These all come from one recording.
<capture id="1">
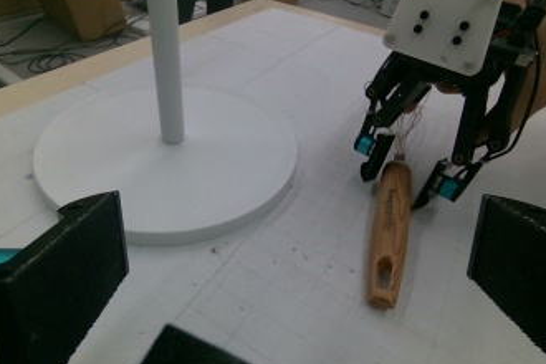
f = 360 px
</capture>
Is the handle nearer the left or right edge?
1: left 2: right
2
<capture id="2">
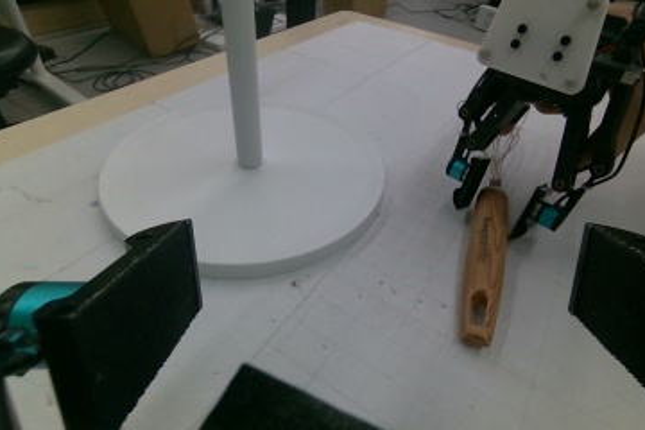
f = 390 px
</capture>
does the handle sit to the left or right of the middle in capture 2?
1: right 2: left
1
